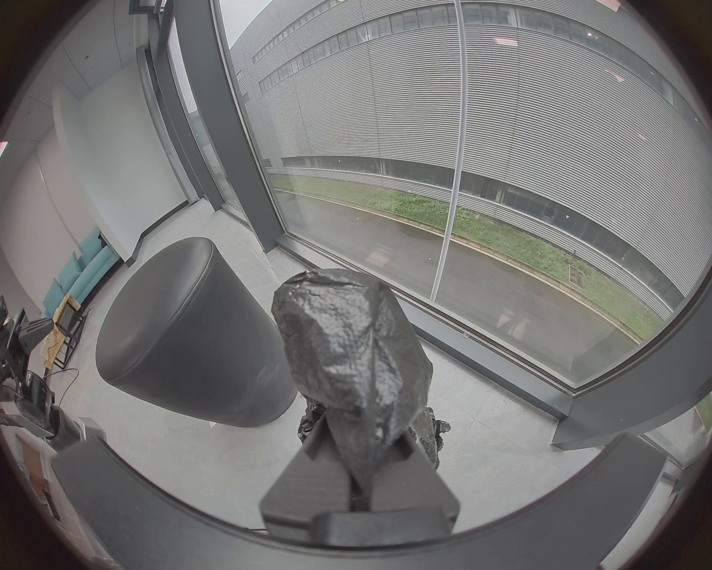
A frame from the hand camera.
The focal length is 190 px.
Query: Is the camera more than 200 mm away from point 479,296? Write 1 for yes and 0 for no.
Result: 1
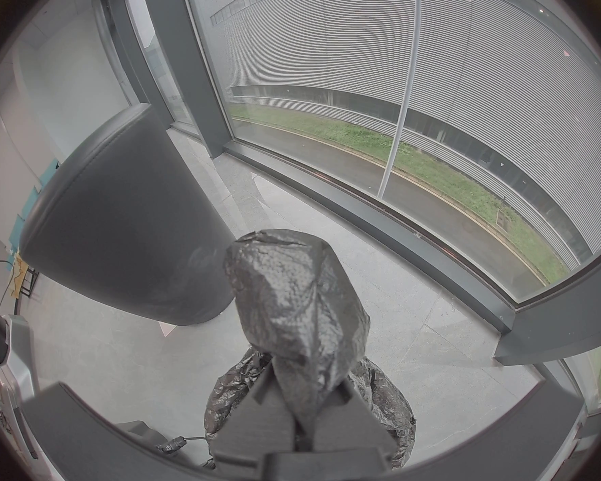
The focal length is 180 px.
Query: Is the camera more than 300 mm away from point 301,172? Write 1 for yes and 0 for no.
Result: 1
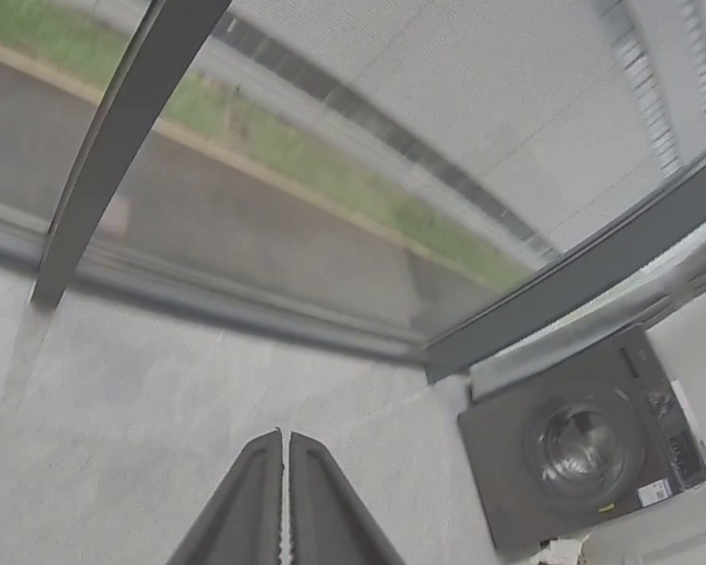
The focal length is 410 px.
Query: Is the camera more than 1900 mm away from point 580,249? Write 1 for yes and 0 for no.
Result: 0
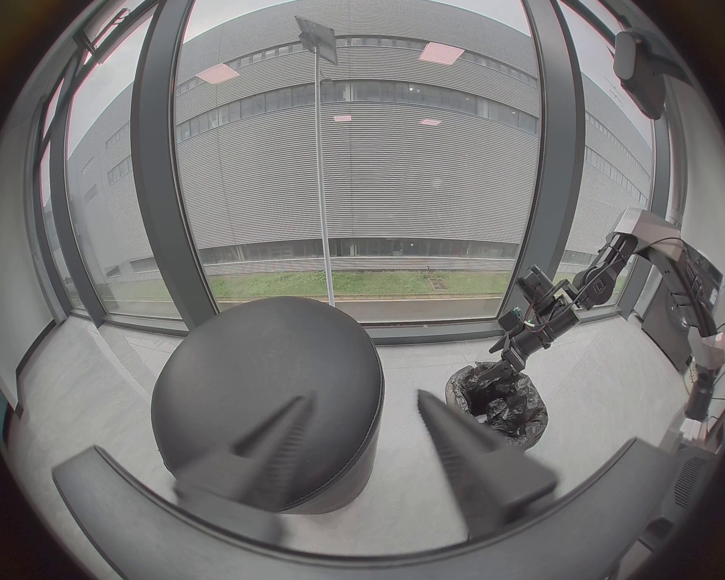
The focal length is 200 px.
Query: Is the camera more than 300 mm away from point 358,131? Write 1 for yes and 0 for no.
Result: 1
